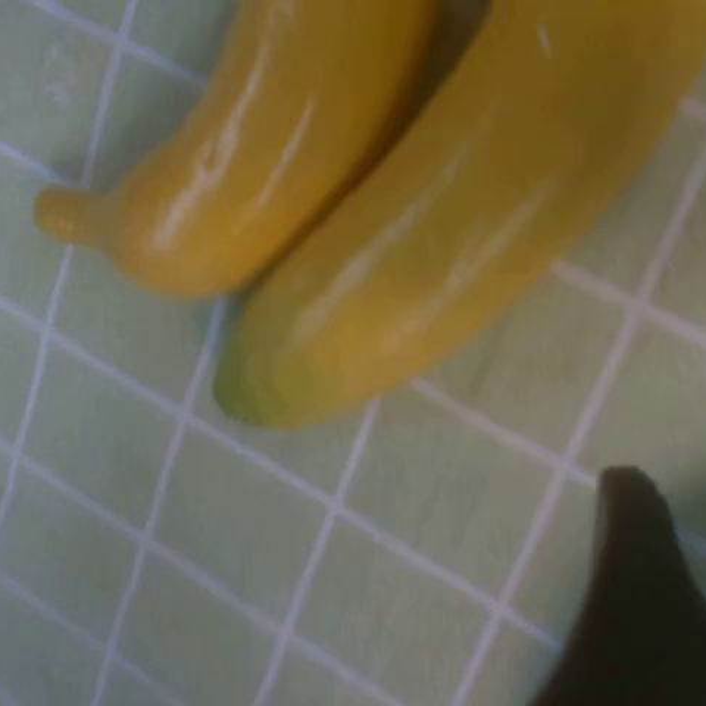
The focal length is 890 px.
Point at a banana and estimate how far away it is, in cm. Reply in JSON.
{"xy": [562, 96], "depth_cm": 17.1}
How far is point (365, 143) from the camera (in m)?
0.203
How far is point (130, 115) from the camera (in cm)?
25.6
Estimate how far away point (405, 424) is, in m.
0.242
